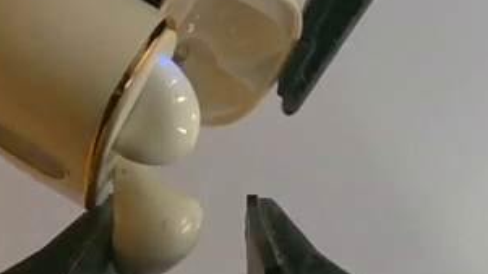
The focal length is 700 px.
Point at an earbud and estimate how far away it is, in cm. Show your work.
Pixel: (156, 214)
Edge pixels: (114, 220), (201, 220)
Apparent size = 201 - 114 = 87 px
True size ~ 1.5 cm
Depth = focal length * true size / apparent size = 700 * 1.5 / 87 = 12.1 cm
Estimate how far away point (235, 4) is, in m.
0.10
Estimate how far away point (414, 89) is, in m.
0.53
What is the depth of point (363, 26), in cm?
51.7
